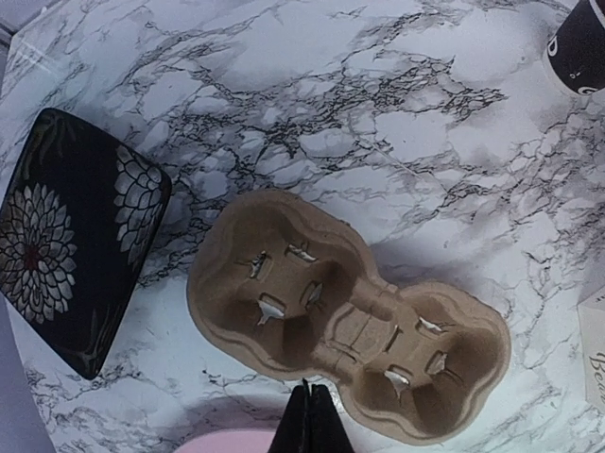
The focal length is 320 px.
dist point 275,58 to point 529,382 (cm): 35.0
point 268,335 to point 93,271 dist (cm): 16.2
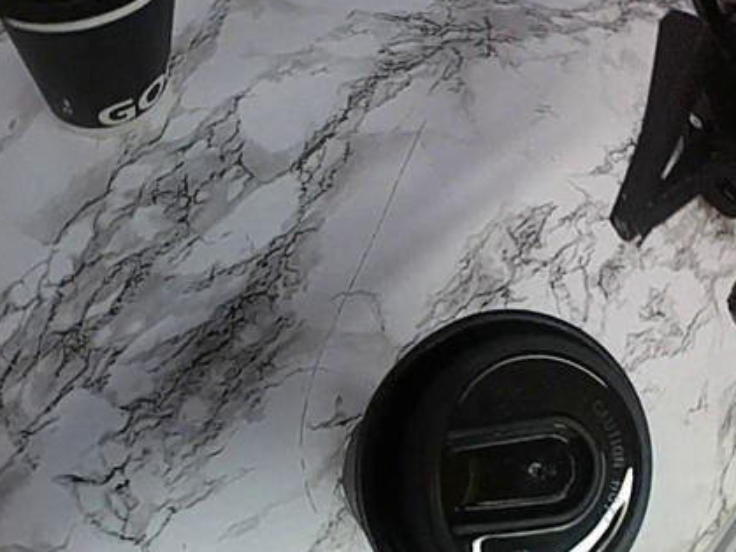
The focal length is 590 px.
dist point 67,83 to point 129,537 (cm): 19.5
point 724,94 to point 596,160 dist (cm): 17.5
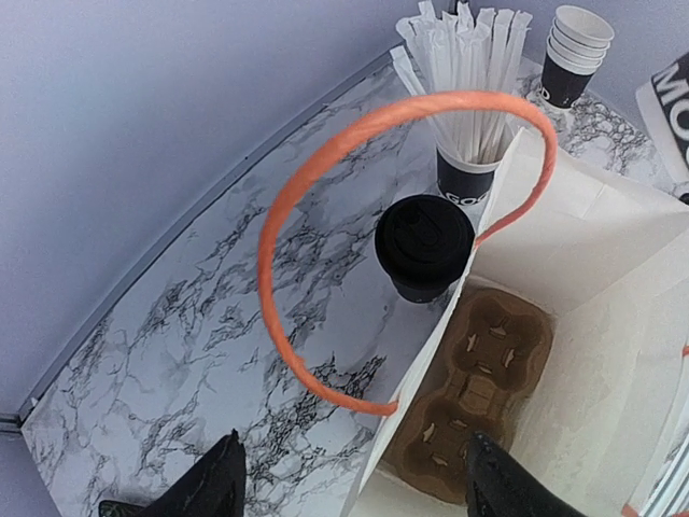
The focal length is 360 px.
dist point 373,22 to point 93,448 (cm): 78.6
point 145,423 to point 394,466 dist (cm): 31.7
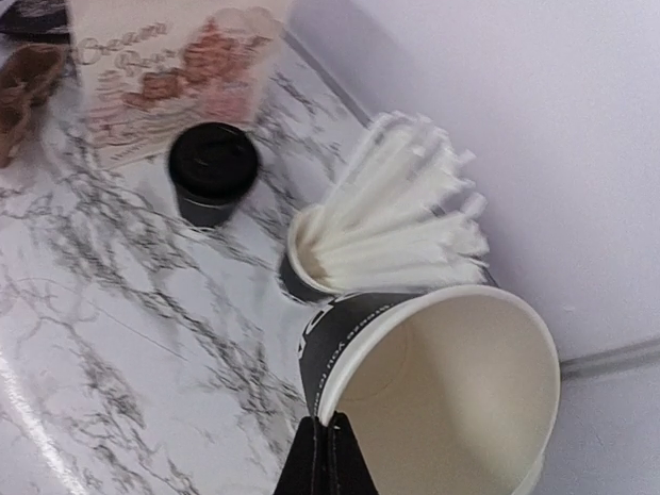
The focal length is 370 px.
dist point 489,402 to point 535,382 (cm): 2.6
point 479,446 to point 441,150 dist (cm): 21.5
